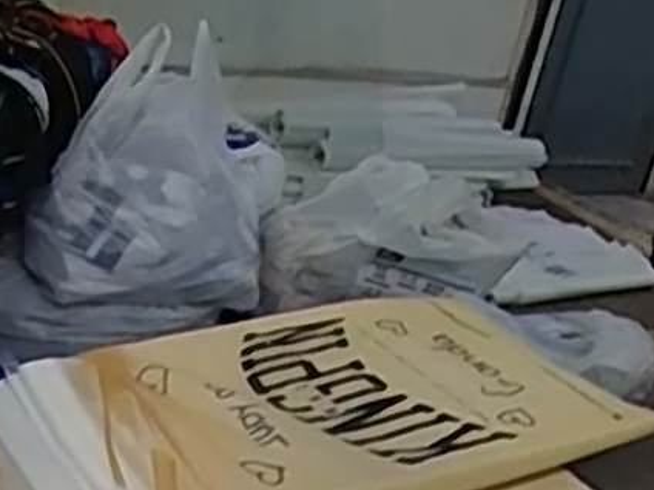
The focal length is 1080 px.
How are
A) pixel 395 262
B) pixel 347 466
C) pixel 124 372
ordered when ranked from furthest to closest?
pixel 395 262
pixel 124 372
pixel 347 466

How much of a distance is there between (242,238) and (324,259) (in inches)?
7.15

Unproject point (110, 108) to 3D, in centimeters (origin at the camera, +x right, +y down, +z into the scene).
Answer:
(-38.0, -23.9, 189.2)

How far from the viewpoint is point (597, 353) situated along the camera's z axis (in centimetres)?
205.6

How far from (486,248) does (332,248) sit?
1.113 ft

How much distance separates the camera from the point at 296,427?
675mm

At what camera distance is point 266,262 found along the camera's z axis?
6.658 feet

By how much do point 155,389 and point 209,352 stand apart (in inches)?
2.26

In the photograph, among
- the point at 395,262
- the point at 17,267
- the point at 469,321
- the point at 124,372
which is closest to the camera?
the point at 124,372

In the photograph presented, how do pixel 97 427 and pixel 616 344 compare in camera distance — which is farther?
pixel 616 344

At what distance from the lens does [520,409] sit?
729mm

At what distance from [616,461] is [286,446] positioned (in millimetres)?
1596

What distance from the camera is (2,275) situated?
6.041 feet

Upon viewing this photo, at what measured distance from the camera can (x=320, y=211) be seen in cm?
209.3

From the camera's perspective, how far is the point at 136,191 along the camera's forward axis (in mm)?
1793

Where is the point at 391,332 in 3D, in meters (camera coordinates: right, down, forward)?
(0.048, 0.065, 0.815)

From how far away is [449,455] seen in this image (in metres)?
0.665

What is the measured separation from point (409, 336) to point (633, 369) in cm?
127.1

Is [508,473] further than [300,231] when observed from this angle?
No

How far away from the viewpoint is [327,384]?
733 mm

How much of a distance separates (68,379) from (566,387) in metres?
0.345

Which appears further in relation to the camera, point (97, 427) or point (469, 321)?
point (469, 321)

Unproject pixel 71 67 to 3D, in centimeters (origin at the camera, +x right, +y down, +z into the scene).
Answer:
(-44.1, -30.8, 186.6)
